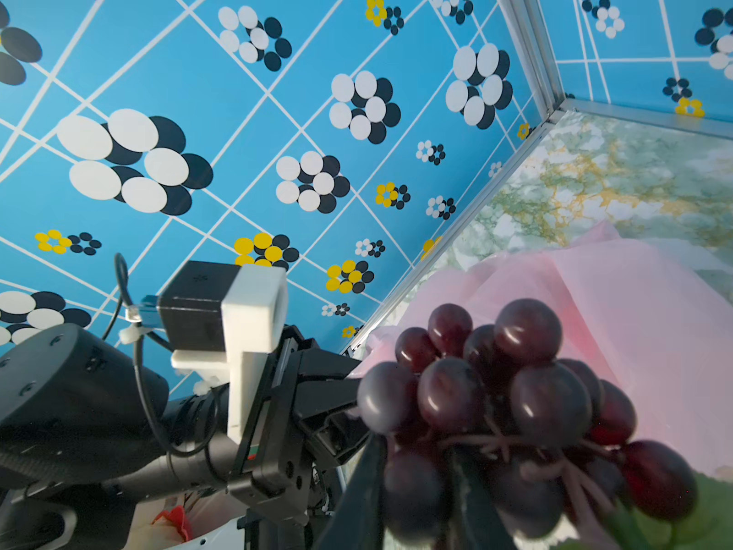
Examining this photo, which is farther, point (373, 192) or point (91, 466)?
point (373, 192)

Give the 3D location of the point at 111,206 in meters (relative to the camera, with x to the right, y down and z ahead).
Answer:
(-0.335, -0.087, 0.466)

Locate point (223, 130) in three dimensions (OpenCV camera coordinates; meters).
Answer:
(-0.192, -0.189, 0.455)

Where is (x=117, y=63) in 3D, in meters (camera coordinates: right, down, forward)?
(-0.280, -0.227, 0.394)

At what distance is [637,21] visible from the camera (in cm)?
35.2

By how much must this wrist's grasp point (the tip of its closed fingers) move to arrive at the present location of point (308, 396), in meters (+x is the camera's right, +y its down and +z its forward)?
(-0.046, 0.020, 0.098)

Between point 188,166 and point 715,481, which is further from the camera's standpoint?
point 188,166

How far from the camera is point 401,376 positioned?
88 mm

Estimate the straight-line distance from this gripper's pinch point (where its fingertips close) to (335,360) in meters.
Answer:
0.119

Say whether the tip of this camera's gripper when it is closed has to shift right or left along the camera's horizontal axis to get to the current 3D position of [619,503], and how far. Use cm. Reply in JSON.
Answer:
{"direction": "right", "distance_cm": 4.8}

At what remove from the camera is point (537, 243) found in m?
0.446

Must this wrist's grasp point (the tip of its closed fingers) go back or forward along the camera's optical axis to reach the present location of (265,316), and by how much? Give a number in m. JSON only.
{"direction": "forward", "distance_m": 0.049}

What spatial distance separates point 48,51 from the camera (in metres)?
0.377

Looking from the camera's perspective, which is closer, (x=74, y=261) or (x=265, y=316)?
(x=265, y=316)

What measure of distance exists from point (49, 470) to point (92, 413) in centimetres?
2.8

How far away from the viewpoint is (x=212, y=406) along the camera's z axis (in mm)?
216

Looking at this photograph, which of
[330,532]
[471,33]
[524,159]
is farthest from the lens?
[524,159]

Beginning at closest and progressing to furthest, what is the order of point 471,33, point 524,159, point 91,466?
point 91,466 < point 471,33 < point 524,159

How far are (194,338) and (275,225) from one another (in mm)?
414

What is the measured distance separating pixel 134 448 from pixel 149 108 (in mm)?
388

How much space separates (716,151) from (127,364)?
618 millimetres

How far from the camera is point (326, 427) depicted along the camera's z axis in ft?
0.643

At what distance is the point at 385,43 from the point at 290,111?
0.172m

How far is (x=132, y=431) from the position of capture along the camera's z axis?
19.5 cm

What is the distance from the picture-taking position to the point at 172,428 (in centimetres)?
21.1

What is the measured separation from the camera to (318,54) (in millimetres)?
439

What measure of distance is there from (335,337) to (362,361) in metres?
0.519
